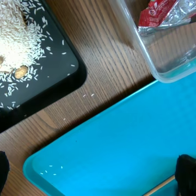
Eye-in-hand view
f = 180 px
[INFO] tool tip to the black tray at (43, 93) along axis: 18.7 cm
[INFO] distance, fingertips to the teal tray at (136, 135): 26.7 cm
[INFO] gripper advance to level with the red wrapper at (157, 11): 16.0 cm
